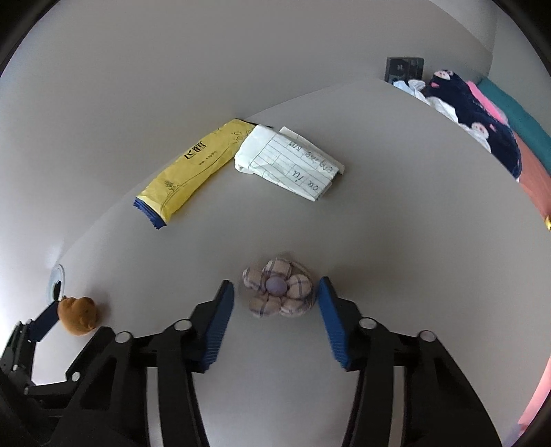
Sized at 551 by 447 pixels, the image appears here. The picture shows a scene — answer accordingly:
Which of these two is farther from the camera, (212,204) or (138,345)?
(212,204)

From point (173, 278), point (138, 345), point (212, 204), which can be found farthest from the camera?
point (212, 204)

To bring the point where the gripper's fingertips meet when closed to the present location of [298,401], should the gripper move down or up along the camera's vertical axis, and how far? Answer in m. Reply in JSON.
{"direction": "down", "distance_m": 0.062}

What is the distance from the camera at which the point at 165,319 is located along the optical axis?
0.126 meters

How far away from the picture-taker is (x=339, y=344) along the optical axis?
75 millimetres

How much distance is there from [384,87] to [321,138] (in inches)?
7.58

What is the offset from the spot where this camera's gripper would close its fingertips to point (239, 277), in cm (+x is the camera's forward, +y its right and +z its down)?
(0.6, -2.4, -0.7)

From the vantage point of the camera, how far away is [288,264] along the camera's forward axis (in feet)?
0.416

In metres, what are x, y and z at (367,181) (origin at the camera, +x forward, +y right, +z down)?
(0.158, 0.075, -0.041)

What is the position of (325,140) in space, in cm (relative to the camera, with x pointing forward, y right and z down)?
(18.6, 4.9, -8.8)

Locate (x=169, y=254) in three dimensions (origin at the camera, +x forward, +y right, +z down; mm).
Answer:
(150, -82, 17)

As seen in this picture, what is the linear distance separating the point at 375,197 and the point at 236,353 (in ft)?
0.483

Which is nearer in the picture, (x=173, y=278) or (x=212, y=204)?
(x=173, y=278)

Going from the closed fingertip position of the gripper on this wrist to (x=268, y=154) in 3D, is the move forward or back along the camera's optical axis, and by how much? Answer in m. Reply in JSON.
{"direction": "forward", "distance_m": 0.022}

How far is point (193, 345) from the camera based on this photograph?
2.64 inches

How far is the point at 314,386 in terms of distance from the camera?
3.83 inches

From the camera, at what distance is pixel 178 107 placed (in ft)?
0.543

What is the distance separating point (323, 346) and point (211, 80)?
9.49 inches

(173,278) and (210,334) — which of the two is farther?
(173,278)

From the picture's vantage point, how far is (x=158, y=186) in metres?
0.157

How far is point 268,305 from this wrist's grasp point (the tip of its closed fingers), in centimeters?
2.1

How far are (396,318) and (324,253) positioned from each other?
0.065 m

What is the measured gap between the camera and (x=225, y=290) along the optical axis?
0.348 feet

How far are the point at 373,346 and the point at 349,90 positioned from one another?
306 millimetres

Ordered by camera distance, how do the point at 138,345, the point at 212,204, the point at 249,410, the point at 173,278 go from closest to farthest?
the point at 138,345, the point at 249,410, the point at 173,278, the point at 212,204

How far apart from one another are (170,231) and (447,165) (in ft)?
0.897

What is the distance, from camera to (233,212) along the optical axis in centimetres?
16.0
